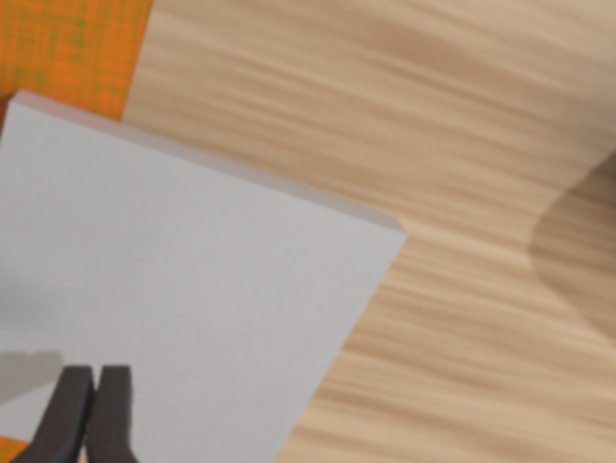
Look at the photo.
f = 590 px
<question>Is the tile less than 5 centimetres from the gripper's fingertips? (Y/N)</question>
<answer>Y</answer>
